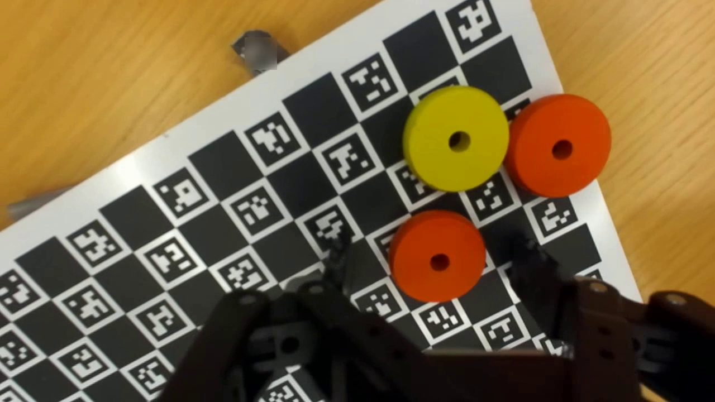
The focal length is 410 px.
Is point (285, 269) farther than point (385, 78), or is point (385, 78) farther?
point (285, 269)

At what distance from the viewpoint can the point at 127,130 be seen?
0.164m

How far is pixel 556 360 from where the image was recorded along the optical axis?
9.5 cm

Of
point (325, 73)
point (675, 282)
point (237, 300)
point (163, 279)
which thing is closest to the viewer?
point (237, 300)

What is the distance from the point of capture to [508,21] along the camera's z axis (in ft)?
0.458

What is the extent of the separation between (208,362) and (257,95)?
9.0 cm

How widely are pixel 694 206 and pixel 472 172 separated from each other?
11.1cm

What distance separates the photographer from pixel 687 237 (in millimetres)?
182

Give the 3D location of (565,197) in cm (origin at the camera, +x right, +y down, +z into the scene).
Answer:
(8.1, -0.2, 16.1)

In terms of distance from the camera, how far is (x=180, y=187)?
15.1cm

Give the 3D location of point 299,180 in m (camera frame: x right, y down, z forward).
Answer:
(-0.022, -0.009, 0.153)

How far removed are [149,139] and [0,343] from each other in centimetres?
10.3

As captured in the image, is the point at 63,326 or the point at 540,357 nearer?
the point at 540,357

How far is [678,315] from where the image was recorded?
0.108 meters

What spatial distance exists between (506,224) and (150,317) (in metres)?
0.149

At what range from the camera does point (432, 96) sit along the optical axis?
0.457 feet

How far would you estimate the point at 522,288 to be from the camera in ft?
0.520

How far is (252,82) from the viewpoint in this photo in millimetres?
141

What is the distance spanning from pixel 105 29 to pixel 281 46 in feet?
0.222

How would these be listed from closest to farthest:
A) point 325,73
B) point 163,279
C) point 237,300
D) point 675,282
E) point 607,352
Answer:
point 607,352, point 237,300, point 325,73, point 163,279, point 675,282

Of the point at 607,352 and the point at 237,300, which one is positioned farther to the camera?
the point at 237,300

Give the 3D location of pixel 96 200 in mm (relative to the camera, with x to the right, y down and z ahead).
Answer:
(-96, -1, 151)

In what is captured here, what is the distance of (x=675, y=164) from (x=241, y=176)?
7.03 inches
